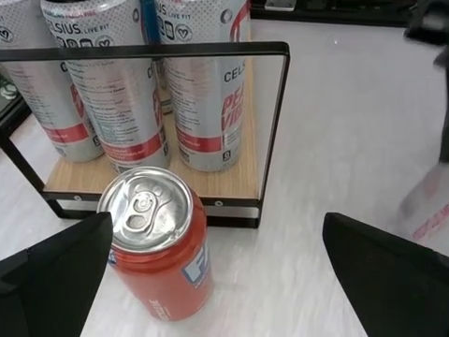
By how much should the gripper move forward to bring its tips level with the orange-red can located at (157, 238) (metres)? Round it. Digits only.
Answer:
0.03
Is the gripper pointing at the orange-red can located at (157, 238) tightly enough, meaning within 0.02 m? Reply YES or NO.
Answer:
NO
